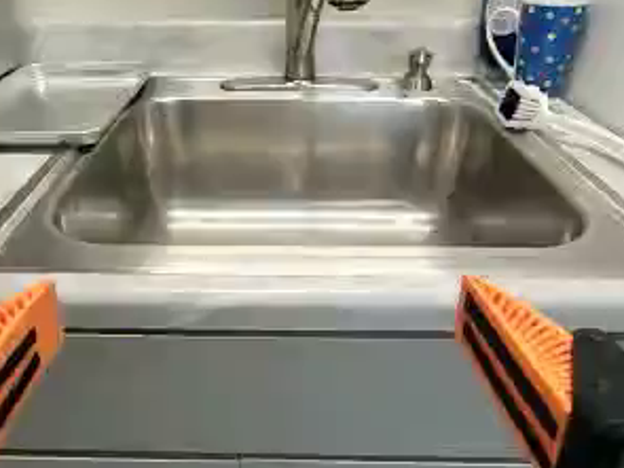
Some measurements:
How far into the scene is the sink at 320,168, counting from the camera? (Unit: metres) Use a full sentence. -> Looking through the camera, the sink at 320,168 is about 0.840 metres away.
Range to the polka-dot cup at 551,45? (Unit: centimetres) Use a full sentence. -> The polka-dot cup at 551,45 sits 74.9 centimetres from the camera.
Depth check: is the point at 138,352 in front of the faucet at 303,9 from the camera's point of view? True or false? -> true
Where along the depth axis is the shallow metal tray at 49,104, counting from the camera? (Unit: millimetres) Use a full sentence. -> The camera is separated from the shallow metal tray at 49,104 by 727 millimetres.
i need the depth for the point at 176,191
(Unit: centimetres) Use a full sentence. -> Seen from the camera, the point at 176,191 lies at a depth of 82.6 centimetres.
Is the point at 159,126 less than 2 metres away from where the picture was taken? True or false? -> true
